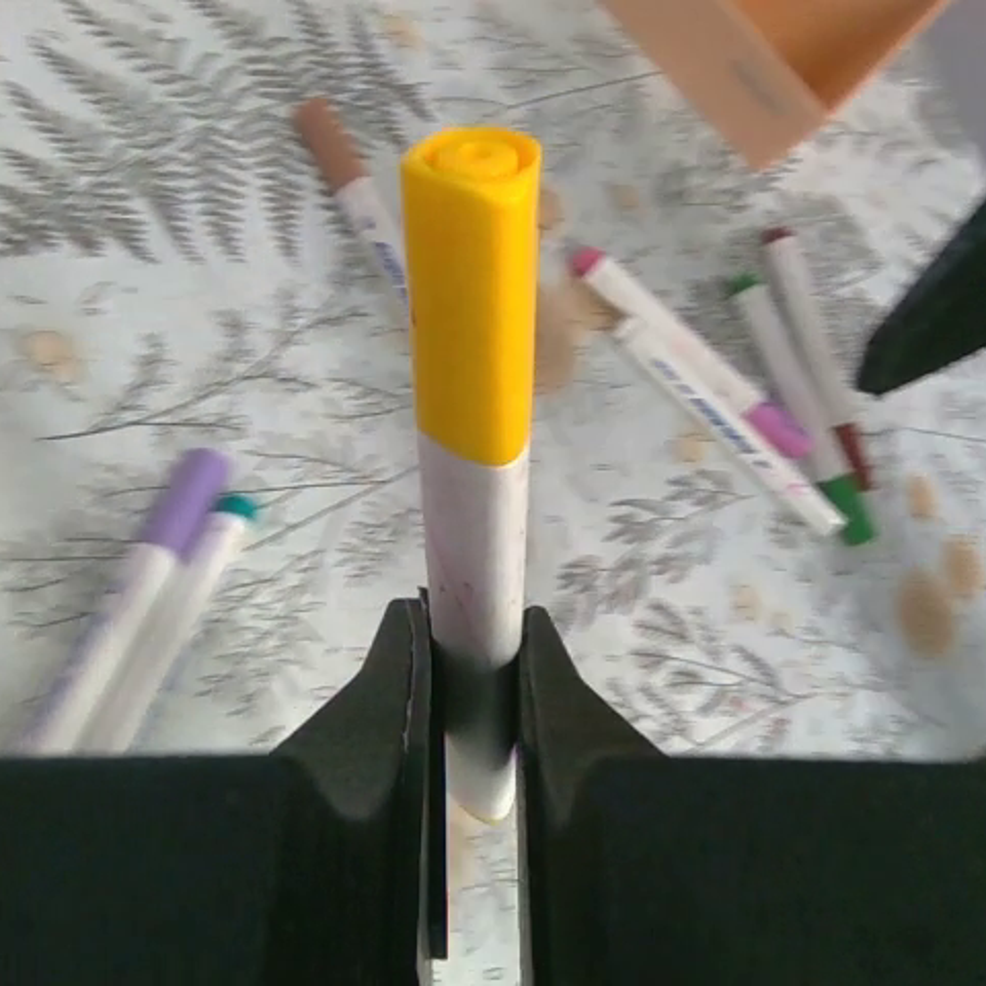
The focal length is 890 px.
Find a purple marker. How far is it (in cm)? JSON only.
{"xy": [89, 676], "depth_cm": 20.9}
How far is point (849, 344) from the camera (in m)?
0.41
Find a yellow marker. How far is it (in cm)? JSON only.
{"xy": [469, 173], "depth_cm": 7.2}
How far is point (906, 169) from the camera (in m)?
0.47
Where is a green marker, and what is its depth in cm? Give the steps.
Pixel: (826, 463)
Endpoints: (742, 276), (861, 542)
Size in the image = sqrt((861 - 742)^2 + (542 - 276)^2) = 291 px
True size ≈ 12.3 cm
Depth = focal length * true size / size in the image = 890 * 12.3 / 291 = 37.6 cm
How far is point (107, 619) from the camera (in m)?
0.21
